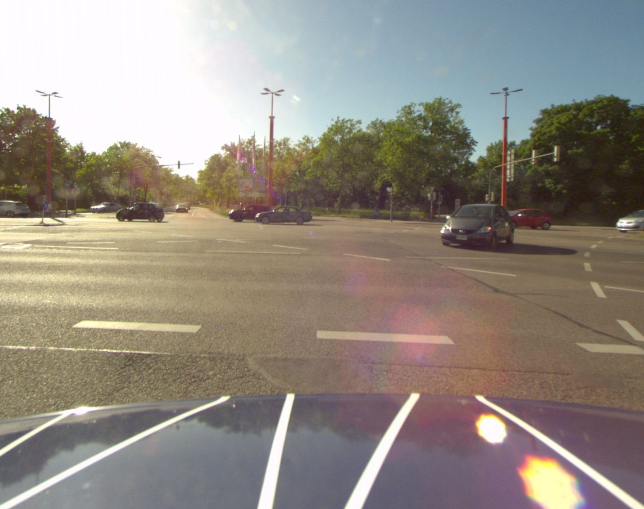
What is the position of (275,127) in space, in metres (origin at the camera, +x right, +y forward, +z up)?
(-4.74, 34.50, 12.46)

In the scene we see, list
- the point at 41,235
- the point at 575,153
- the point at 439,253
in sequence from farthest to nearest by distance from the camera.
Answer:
the point at 575,153, the point at 41,235, the point at 439,253

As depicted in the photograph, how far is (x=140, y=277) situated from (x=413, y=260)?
7.86 metres

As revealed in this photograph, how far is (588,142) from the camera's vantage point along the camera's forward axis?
3873cm

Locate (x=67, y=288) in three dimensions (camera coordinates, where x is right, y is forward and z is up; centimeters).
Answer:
(-493, 680, -65)

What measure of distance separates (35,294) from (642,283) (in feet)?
41.8

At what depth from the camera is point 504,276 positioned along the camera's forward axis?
9.71 metres

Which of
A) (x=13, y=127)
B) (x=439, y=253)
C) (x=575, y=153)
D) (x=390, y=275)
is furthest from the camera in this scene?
(x=13, y=127)

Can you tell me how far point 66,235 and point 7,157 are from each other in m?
41.3

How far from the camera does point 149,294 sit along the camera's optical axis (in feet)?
21.5

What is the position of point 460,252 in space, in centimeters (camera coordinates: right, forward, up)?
(485, 1377, 14)

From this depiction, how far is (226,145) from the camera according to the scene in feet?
153

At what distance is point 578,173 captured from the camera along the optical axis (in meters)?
38.5

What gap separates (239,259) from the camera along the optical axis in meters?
10.5

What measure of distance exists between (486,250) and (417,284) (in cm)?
759

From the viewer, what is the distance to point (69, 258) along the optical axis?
10054 mm

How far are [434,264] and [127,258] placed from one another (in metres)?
8.92

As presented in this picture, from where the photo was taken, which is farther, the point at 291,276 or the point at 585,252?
the point at 585,252

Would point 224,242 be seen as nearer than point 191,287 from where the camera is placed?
No

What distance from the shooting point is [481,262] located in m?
11.8

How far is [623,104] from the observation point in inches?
1690

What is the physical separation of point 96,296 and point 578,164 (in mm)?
44084

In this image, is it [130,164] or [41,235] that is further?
[130,164]
